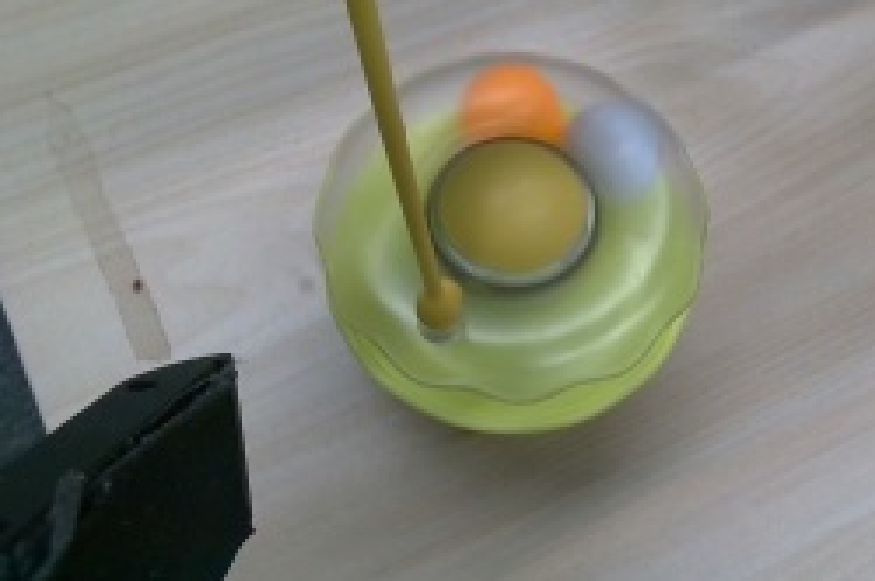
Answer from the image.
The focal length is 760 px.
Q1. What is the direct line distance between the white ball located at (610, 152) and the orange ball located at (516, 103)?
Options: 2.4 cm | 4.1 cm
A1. 2.4 cm

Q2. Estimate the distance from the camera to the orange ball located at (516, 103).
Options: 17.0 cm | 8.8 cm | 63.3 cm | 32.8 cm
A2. 17.0 cm

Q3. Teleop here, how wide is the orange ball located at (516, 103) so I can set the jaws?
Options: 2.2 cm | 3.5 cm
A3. 2.2 cm

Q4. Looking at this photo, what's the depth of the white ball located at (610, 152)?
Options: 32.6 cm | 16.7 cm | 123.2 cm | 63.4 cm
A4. 16.7 cm

